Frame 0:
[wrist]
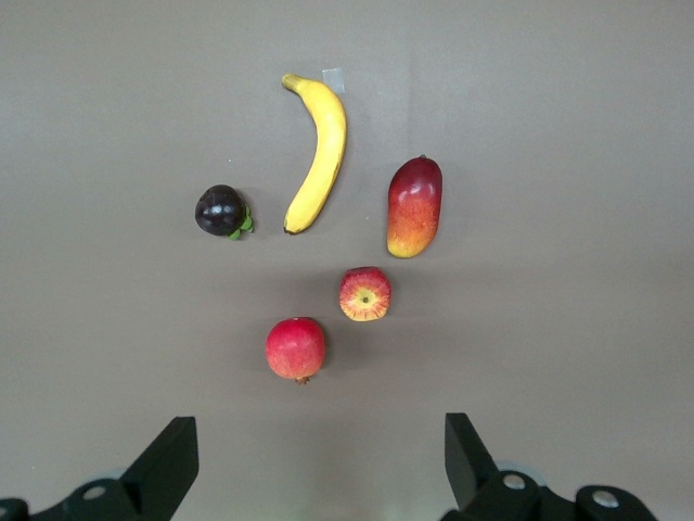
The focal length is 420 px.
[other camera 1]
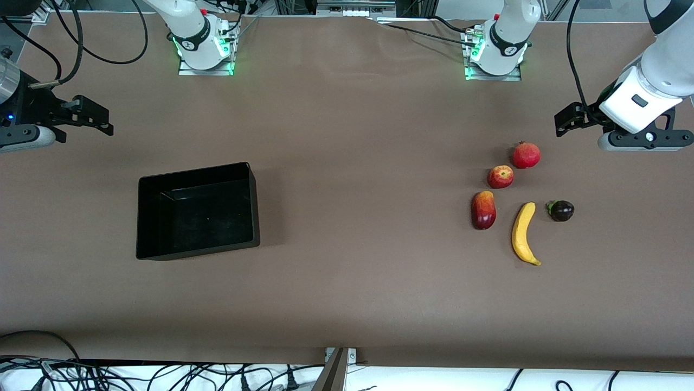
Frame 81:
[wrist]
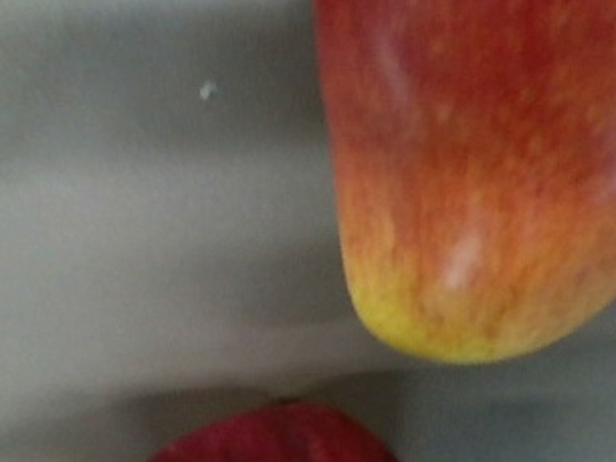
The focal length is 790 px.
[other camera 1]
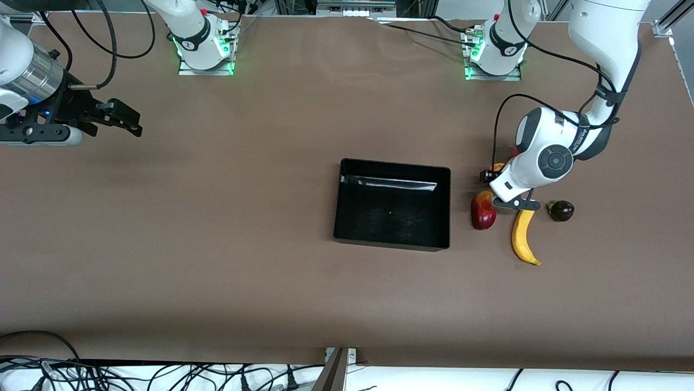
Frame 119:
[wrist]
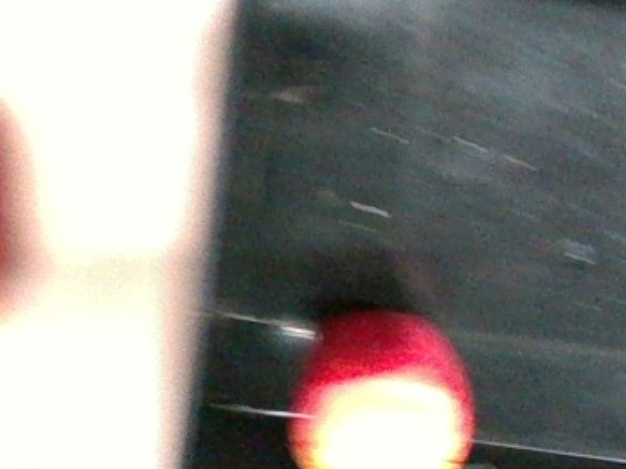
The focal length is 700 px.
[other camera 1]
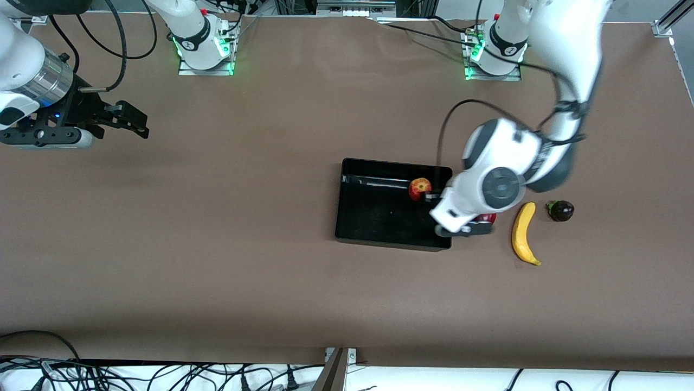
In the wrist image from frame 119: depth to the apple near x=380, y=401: 28.1 cm.
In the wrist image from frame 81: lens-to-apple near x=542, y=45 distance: 9.3 cm.
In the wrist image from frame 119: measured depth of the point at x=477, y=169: 30.0 cm.
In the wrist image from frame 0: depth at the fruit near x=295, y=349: 51.5 cm.
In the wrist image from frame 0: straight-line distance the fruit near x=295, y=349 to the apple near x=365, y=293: 10.9 cm.
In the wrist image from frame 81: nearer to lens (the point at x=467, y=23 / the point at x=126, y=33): The point at x=467, y=23.
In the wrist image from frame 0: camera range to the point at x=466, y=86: 50.3 cm.
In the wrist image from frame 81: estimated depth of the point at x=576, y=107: 9.8 cm.
